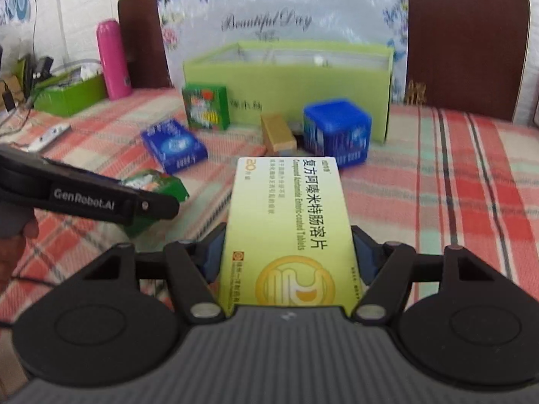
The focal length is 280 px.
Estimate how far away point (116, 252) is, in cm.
7.6
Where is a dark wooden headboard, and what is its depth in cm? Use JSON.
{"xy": [465, 40], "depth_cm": 34.6}
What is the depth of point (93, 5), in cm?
57.4
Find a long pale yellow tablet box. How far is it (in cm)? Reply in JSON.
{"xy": [287, 233], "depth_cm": 12.0}
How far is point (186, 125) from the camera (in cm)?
39.9
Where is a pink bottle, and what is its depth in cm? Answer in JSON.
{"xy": [113, 59], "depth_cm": 53.6}
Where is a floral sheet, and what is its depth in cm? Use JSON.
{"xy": [282, 2], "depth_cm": 41.9}
